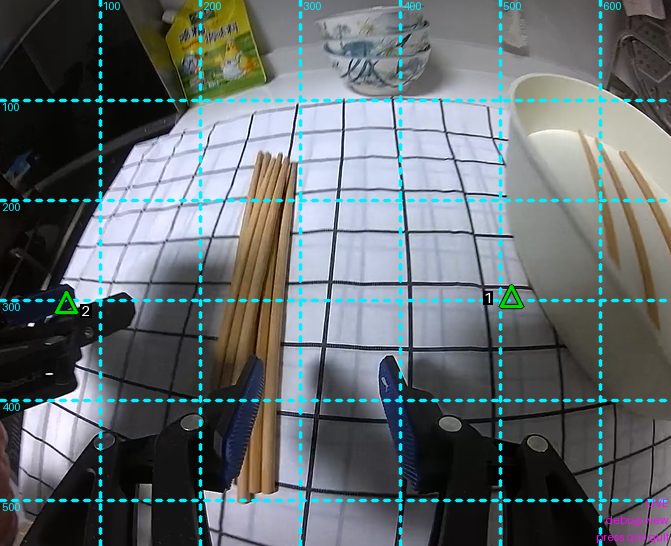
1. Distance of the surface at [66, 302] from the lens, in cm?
Roughly 14.8 cm
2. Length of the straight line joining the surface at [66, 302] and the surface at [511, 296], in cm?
Roughly 29.4 cm
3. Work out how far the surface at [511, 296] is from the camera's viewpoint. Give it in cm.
Roughly 16.2 cm
